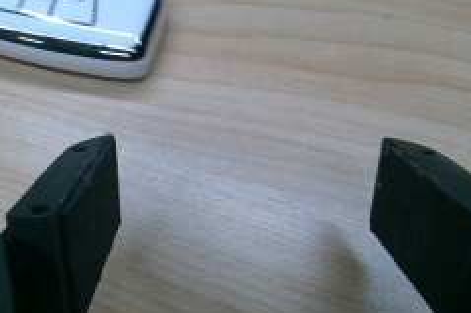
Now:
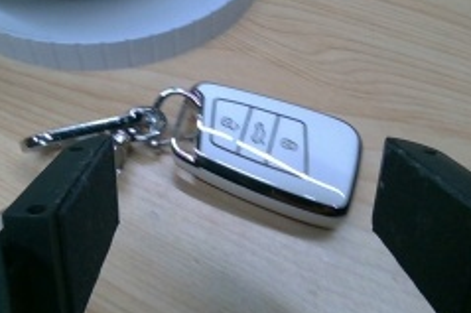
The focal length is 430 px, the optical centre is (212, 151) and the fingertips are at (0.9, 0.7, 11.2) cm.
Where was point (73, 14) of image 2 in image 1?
out of view
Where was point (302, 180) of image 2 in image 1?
[91, 30]
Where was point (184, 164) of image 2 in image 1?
out of view
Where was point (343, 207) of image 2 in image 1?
[139, 50]
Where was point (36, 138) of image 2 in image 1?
out of view
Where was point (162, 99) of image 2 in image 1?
out of view
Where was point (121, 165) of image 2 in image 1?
out of view
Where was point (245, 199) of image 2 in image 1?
[43, 66]
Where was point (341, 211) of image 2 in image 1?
[139, 55]
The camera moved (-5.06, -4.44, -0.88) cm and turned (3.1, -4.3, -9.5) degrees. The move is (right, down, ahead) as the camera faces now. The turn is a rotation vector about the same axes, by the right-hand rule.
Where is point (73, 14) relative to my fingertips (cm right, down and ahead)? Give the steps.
Same point in image 1: out of view, so can't triangulate
Depth by eye: about 18.4 cm
Right of the camera = (x - centre x) * depth / focal length = (73 - 212) * 18.4 / 430 = -5.9 cm
Down from the camera = (y - centre y) * depth / focal length = (14 - 151) * 18.4 / 430 = -5.9 cm
From the fingertips = (right, down, depth) - fingertips = (-5.9, -5.9, 18.4) - (0.9, 0.7, 11.2) = (-6.8, -6.6, 7.2) cm
Is that point where the fingertips would close? no
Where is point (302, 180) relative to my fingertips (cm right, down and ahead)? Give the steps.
Same point in image 1: (91, 30)
Lens distortion: small
Without the rotation = (91, 30) rotated by (-3.1, 4.3, 9.5) degrees = (145, 41)
Shift in x = 145 - 302 = -157 px
Pixels from centre = 145 - 212 = -67 px
Depth = (focal length * move right - pixels from centre * move ahead) / shift = (430 * (-5.06) - (-67) * (-0.88)) / (-157) = (-2175.8 - 58.96) / (-157) = -2234.76 / (-157) = 14.2 cm
Right of the camera = (x - centre x) * depth / focal length = (302 - 212) * 14.2 / 430 = 3.0 cm
Down from the camera = (y - centre y) * depth / focal length = (180 - 151) * 14.2 / 430 = 1.0 cm
From the fingertips = (right, down, depth) - fingertips = (3.0, 1.0, 14.2) - (0.9, 0.7, 11.2) = (2.1, 0.3, 3.0) cm
Is that point where the fingertips would close? no
